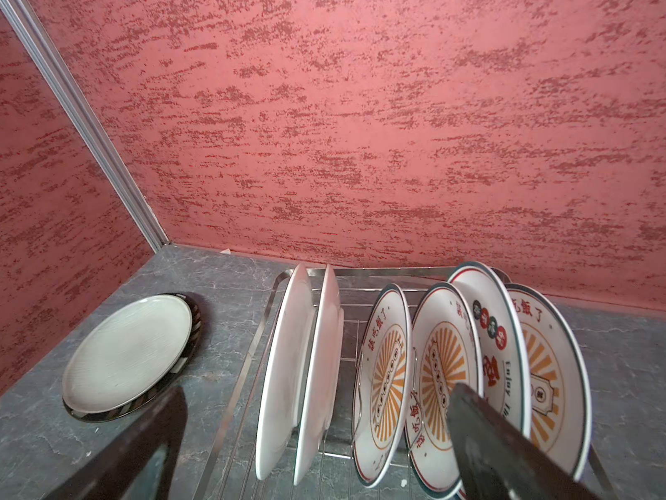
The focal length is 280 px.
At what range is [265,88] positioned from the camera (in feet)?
1.337

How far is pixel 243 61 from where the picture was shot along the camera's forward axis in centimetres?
39.2

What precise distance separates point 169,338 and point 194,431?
0.536 ft

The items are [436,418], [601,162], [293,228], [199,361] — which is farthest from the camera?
[293,228]

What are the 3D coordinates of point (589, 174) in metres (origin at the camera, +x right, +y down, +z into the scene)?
(0.307, -0.086, 0.360)

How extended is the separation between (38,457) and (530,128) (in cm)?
76.7

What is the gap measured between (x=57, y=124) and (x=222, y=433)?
643mm

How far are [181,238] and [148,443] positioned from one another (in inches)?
29.95

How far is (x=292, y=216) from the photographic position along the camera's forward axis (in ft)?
1.823

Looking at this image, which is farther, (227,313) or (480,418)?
(227,313)

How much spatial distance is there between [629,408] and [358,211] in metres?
0.399

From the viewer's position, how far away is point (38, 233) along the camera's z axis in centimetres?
51.7

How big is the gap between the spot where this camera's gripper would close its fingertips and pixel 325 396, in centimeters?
15.3

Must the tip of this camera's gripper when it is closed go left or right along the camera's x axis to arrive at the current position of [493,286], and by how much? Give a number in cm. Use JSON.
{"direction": "right", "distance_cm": 14.0}

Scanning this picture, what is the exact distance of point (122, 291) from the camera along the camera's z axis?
2.008ft

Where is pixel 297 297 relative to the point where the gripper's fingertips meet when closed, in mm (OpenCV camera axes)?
(-26, -7, 170)

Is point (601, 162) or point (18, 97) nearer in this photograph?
point (601, 162)

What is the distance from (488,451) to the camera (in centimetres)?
7.3

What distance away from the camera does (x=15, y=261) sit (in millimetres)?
488

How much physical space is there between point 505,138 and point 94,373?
2.250ft

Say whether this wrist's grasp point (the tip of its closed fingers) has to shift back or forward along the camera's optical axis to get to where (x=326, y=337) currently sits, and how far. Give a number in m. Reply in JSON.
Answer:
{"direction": "forward", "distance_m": 0.139}

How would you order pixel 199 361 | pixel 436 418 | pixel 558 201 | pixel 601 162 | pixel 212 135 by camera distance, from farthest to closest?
pixel 212 135 > pixel 199 361 > pixel 558 201 > pixel 601 162 > pixel 436 418

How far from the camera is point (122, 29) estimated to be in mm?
421

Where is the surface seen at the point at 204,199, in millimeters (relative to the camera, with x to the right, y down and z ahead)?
(-291, -107, 609)

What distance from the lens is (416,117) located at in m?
0.372

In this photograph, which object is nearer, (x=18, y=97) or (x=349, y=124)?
(x=349, y=124)

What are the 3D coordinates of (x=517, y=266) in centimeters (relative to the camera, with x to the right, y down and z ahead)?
(29.1, 2.3, 46.9)
